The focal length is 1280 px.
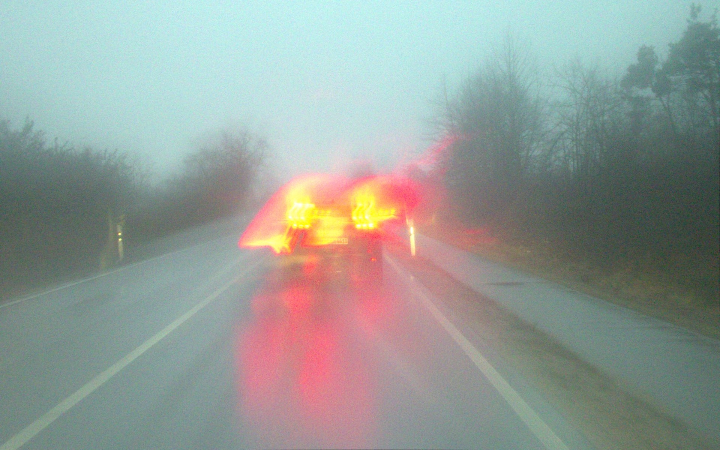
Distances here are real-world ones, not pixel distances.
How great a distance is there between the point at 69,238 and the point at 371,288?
971 inches

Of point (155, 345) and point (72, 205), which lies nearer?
point (155, 345)

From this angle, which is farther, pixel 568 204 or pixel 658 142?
pixel 658 142

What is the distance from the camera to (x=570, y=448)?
8.00m

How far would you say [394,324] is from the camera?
70.4 feet

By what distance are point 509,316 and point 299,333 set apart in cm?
407

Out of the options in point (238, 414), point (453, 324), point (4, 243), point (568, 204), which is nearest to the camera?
point (238, 414)

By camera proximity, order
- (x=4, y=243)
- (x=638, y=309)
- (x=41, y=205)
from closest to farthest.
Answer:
(x=638, y=309), (x=4, y=243), (x=41, y=205)

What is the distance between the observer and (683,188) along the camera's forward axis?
46930 millimetres

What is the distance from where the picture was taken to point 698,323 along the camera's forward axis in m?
18.2

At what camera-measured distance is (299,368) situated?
2143 centimetres

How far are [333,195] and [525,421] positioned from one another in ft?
40.8

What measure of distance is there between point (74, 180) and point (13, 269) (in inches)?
532

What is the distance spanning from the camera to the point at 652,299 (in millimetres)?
22598

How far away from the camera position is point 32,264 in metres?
38.1

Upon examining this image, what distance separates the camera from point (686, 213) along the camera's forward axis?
46534mm

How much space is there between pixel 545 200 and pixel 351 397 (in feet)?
87.5

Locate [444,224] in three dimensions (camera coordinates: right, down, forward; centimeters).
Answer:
(253, 13, 3725)

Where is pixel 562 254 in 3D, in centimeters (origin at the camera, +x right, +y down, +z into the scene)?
(572, 95, 3586)

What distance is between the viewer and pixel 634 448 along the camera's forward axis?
8.48 meters

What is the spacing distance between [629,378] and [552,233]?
28091mm

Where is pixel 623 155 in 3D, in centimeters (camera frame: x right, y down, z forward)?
(1135, -276, 5491)
